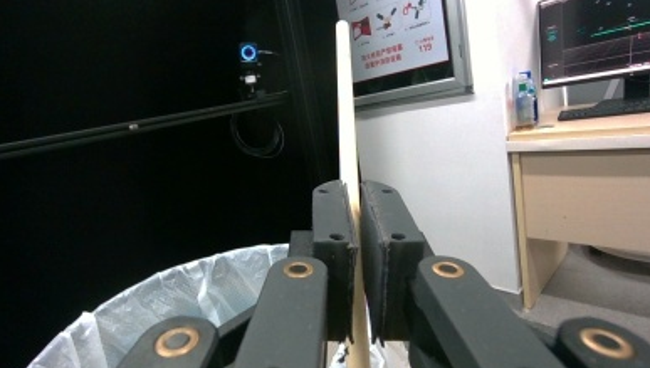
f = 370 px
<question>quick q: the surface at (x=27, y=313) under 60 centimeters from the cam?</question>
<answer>no</answer>
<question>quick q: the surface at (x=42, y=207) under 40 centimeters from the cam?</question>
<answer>no</answer>
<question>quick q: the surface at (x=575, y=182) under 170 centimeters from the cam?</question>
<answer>yes</answer>
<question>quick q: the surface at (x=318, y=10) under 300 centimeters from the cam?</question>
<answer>yes</answer>
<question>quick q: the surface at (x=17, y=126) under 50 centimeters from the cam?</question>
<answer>no</answer>
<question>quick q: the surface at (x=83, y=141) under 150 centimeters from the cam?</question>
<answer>yes</answer>
